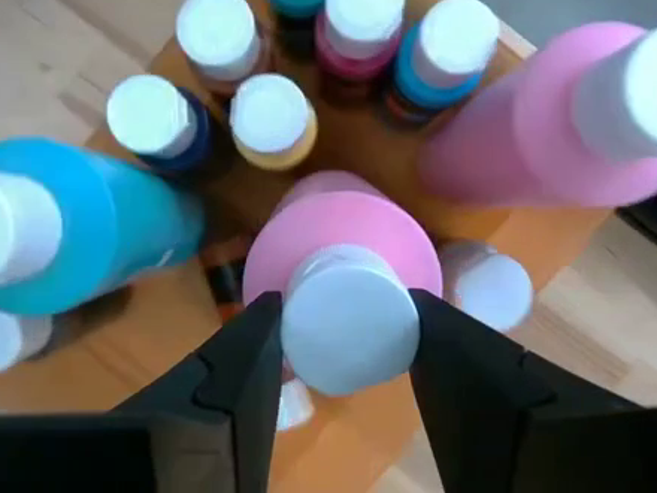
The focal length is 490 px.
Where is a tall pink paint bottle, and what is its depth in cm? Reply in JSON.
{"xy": [581, 133], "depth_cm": 12.1}
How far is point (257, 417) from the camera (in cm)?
7.3
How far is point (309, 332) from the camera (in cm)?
9.2
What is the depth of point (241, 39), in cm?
16.4
